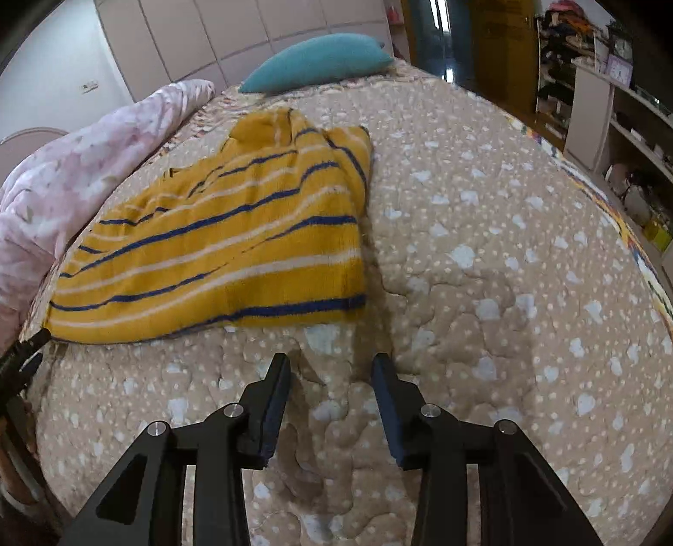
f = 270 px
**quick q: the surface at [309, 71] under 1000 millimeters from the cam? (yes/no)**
yes

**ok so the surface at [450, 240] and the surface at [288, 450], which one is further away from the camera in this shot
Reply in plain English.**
For the surface at [450, 240] versus the surface at [288, 450], the deeper object is the surface at [450, 240].

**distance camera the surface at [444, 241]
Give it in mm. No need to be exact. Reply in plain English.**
The camera depth at the surface at [444, 241] is 151 millimeters.

